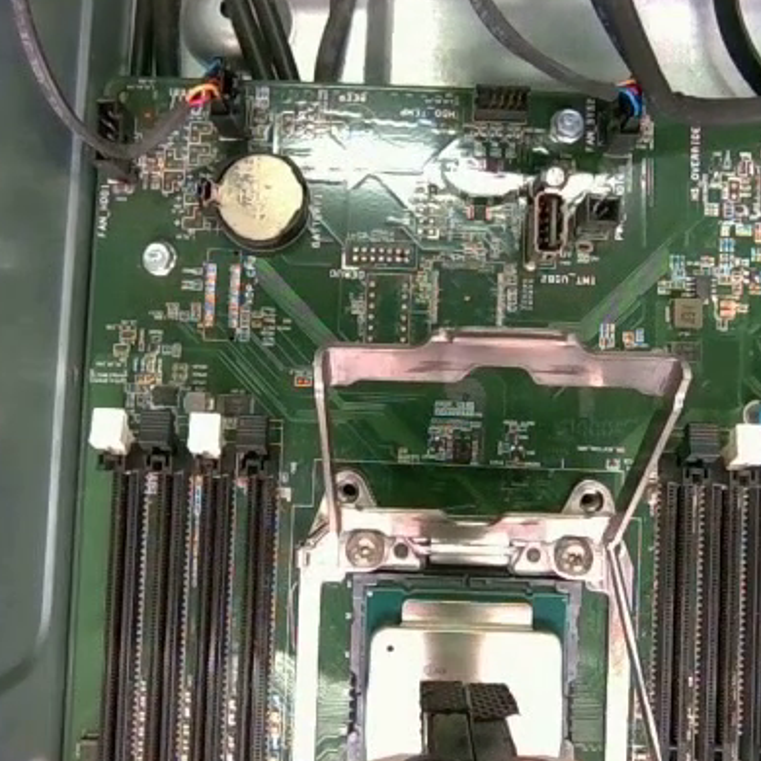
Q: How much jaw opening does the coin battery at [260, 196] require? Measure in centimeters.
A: About 2.2 centimeters, judging by the image.
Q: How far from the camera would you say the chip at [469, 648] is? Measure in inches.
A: The camera is 6.6 inches from the chip at [469, 648].
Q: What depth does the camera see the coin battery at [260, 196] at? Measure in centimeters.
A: Roughly 17.6 centimeters from the viewpoint.
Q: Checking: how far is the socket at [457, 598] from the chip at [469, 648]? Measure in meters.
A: I get 0.011 meters.
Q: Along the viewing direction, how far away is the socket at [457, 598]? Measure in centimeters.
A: Somewhere near 17.1 centimeters.
